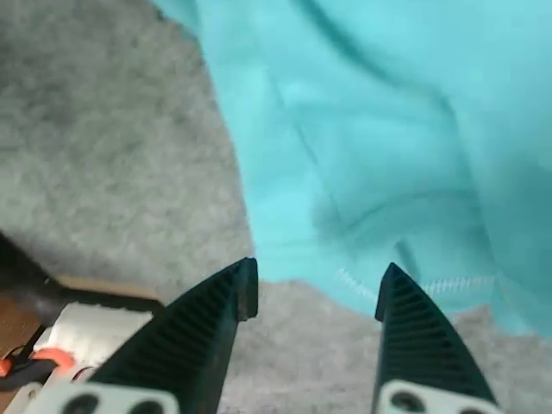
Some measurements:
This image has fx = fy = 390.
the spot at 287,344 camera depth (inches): 9.3
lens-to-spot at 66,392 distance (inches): 2.8
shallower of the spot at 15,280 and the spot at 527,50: spot at 527,50
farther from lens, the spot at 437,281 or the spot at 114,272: spot at 114,272
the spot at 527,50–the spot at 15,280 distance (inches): 10.8
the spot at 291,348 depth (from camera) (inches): 9.4
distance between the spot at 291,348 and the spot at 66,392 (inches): 7.2
